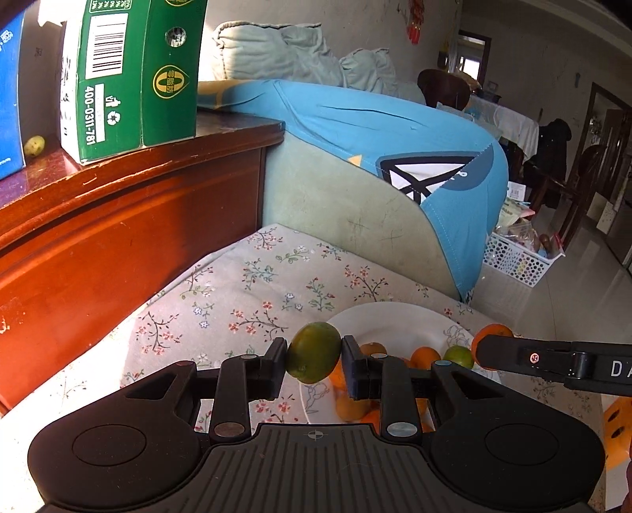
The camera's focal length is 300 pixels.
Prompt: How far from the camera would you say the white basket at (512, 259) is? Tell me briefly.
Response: 103.1 centimetres from the camera.

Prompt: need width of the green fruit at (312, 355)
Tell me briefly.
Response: Maybe 2.6 centimetres.

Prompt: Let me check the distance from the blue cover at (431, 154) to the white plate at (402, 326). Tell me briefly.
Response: roughly 19.4 centimetres

